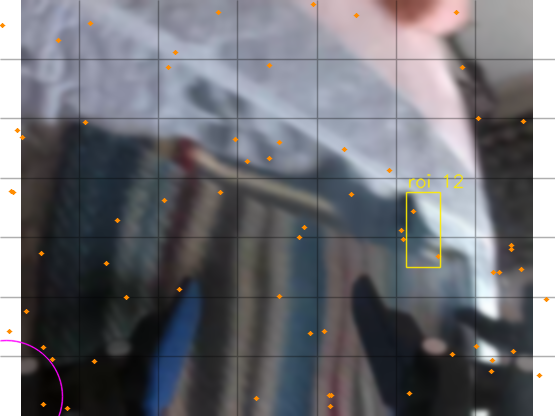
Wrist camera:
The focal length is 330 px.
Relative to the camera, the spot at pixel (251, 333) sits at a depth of 17.6 centimeters.
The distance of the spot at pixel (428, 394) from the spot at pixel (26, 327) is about 13.8 centimeters.
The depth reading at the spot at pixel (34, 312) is 10.0 centimeters.
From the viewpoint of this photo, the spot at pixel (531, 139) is 196.5 centimeters away.
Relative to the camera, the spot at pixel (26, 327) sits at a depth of 9.6 centimeters.
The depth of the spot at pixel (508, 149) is 211.0 centimeters.
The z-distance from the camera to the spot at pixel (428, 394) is 6.4 centimeters.
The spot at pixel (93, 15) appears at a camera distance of 14.7 centimeters.
